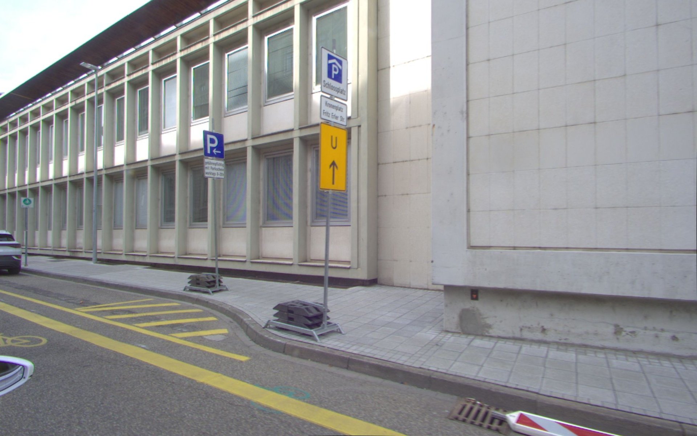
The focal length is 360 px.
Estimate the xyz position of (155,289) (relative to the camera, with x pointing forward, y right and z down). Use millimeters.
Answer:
(9210, -4997, 1608)

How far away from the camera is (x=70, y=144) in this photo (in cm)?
2006

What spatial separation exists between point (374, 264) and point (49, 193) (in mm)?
21928

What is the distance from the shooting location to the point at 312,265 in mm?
9773

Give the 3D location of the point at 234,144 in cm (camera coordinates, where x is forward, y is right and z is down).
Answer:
(1166, -375, -251)

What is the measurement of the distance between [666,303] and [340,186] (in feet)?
13.7

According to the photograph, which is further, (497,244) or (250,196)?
(250,196)

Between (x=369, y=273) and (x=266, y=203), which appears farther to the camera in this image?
(x=266, y=203)

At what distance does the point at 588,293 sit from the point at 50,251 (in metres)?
24.9

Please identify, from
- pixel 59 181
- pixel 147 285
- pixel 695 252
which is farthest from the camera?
pixel 59 181

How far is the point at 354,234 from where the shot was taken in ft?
29.8

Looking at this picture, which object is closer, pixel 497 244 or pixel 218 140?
pixel 497 244

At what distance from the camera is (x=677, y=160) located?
4024 mm

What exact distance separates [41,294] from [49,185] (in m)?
15.9

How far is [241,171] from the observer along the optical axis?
12.0 m

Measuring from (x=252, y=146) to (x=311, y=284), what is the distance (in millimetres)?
4678

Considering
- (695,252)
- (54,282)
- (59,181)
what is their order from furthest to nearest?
1. (59,181)
2. (54,282)
3. (695,252)

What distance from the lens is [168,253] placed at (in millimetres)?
14106

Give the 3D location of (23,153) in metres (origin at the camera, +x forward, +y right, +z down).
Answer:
(22.95, -20.98, -4.39)

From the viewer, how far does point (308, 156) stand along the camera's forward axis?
34.0ft

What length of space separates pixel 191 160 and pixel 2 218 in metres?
21.9

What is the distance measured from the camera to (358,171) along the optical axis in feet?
29.7

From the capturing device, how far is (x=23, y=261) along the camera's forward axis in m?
13.2
